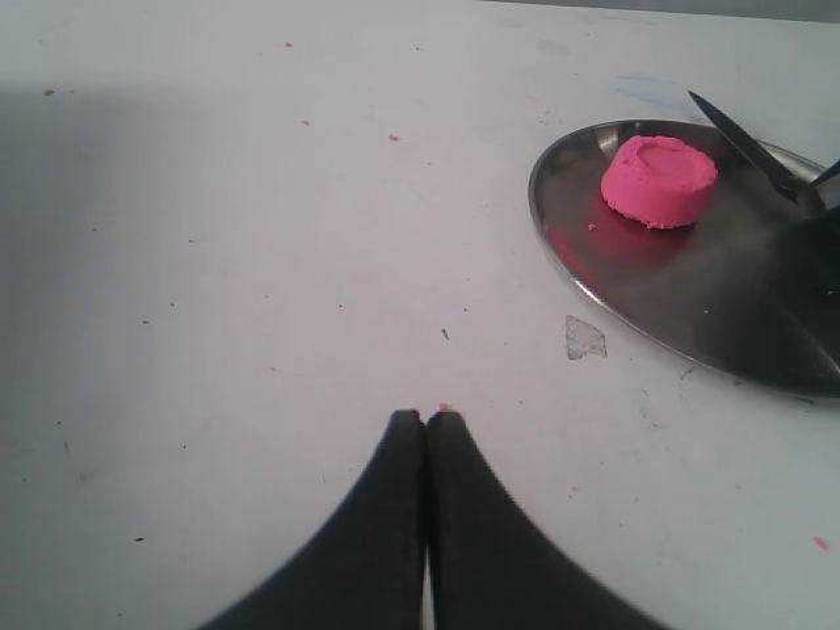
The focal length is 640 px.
The way the pink dough must go, vertically in the frame, to land at the plate near <736, 289> is down.
The correct sideways move for the gripper to line up with the pink dough is to the right.
As viewed by the camera, the plate near <736, 289> sits, relative to the gripper fingers, on the right.
